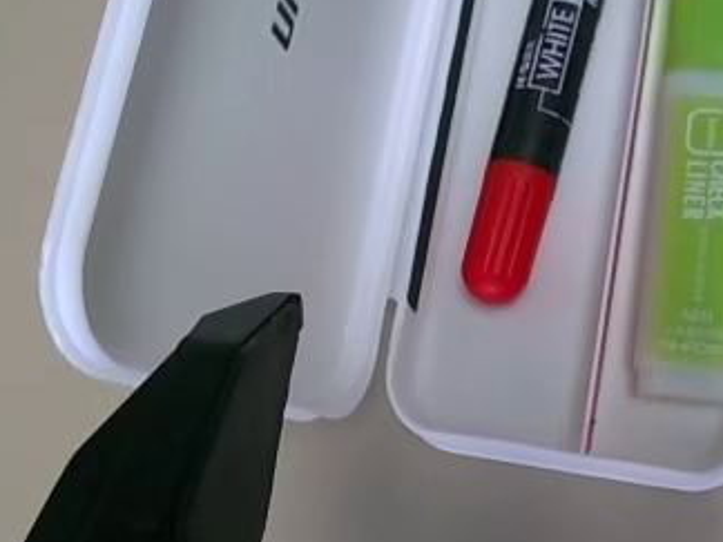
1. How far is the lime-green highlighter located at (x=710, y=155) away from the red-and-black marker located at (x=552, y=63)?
Roughly 4.5 centimetres in a straight line.
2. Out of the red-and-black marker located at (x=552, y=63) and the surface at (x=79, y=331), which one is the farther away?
the red-and-black marker located at (x=552, y=63)
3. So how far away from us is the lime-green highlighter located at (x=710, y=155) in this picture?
Maybe 19.7 centimetres.
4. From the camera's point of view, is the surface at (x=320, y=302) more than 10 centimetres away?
Yes.
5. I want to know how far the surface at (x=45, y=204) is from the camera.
The surface at (x=45, y=204) sits about 26.7 centimetres away.
